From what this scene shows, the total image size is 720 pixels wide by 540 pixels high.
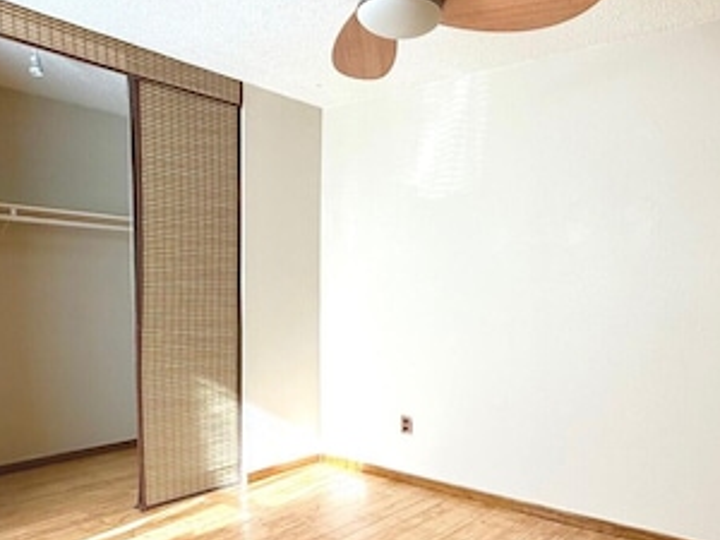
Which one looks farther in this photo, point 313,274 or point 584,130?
point 313,274

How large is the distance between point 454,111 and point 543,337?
55.7 inches

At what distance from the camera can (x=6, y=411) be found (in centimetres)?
391

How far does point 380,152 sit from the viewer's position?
3914 mm

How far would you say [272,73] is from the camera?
3.61 m

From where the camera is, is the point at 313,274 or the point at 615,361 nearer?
the point at 615,361

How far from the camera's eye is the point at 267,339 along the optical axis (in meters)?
3.86

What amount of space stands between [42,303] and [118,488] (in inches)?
54.0

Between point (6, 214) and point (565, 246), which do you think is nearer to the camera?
point (565, 246)

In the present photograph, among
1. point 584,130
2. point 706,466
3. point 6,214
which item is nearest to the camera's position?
point 706,466

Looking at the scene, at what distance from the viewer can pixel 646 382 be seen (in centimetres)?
276

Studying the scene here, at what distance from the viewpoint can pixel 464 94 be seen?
11.6 ft

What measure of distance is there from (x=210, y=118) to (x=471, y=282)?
5.81 ft

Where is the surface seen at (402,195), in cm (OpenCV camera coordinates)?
(28, -44, 379)

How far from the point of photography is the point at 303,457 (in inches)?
161

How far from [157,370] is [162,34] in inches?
67.0

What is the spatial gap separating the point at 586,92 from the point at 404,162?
1152 mm

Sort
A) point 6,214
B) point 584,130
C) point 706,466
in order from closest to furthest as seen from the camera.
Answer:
1. point 706,466
2. point 584,130
3. point 6,214

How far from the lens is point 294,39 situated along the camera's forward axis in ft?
10.2

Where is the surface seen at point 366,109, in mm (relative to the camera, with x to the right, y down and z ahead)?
(58, -1003, 4020)

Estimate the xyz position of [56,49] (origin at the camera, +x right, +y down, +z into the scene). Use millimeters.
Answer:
(-1404, -998, 3042)

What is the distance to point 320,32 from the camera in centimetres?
300

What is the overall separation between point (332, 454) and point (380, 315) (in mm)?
1105
